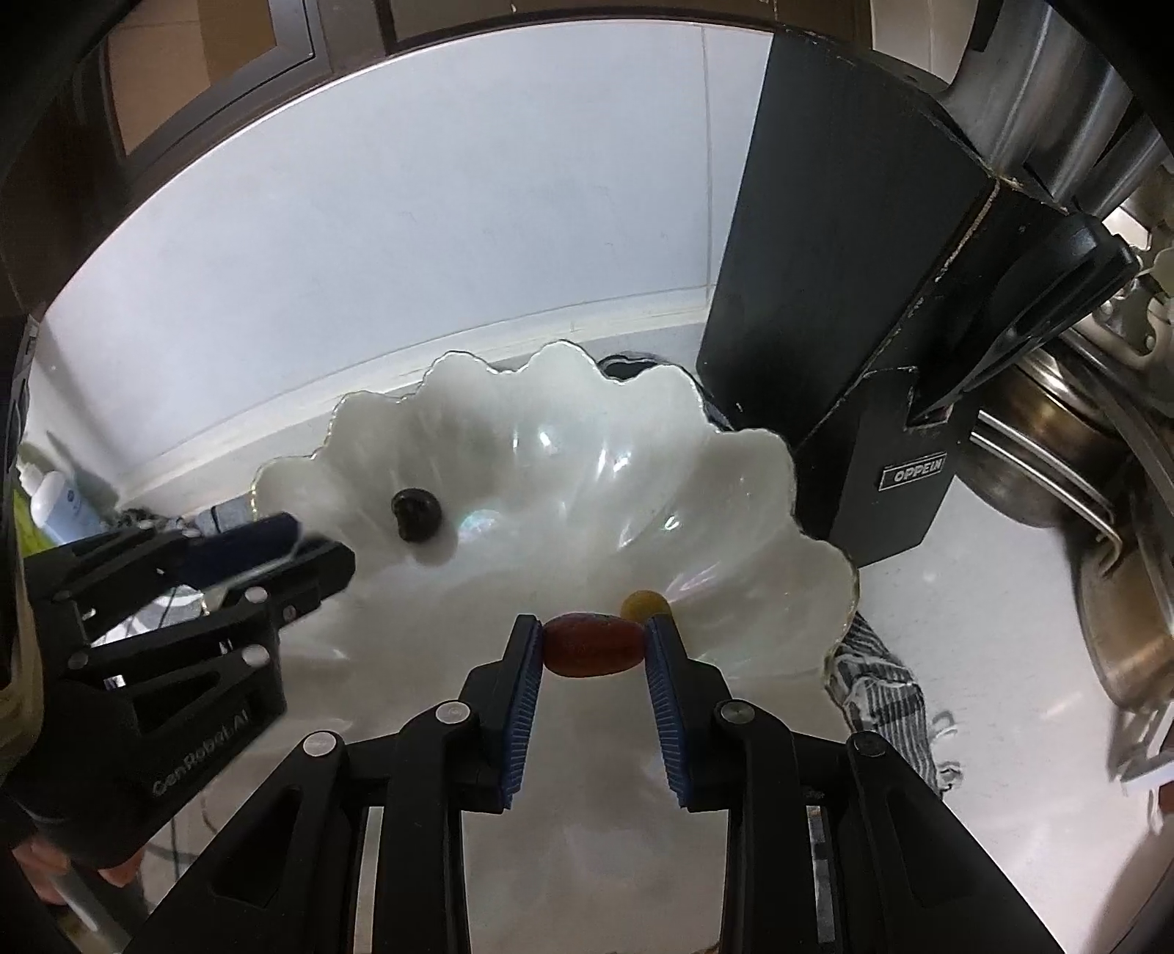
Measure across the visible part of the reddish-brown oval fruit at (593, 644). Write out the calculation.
True size ≈ 1.8 cm
Endpoints: (593, 613), (593, 675)
Size in the image = 675 - 613 = 62 px
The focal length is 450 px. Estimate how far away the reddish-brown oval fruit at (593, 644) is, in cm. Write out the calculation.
Depth = focal length · true size / size in the image = 450 · 1.8 / 62 = 13.1 cm
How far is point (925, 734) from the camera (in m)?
0.147
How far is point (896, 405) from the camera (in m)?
0.134
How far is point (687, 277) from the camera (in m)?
0.273
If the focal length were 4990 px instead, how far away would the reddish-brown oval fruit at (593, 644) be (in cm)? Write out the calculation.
Depth = focal length · true size / size in the image = 4990 · 1.8 / 62 = 144.9 cm
